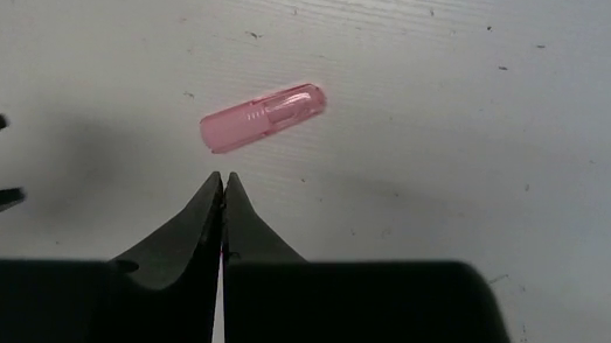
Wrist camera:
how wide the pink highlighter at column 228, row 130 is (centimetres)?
2.6 centimetres

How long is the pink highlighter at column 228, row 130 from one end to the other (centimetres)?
8.9 centimetres

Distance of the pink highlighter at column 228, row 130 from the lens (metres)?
0.311 metres

